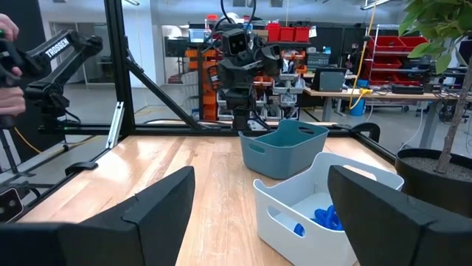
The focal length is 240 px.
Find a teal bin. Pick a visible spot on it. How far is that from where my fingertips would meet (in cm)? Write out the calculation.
Where the fingertips would meet: pixel (259, 174), depth ≈ 10.9 cm
Teal bin: pixel (279, 154), depth ≈ 46.6 cm
Ahead = object depth - fingertip depth = 46.6 - 10.9 = 35.7 cm
Right of the fingertips ≈ 7.3 cm
Down from the fingertips ≈ 2.1 cm
Total distance = √(ahead² + right² + down²) = √(35.7² + 7.3² + 2.1²) = 36.5 cm
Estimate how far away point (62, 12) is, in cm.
427.7
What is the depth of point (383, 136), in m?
3.14
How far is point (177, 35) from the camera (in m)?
4.64
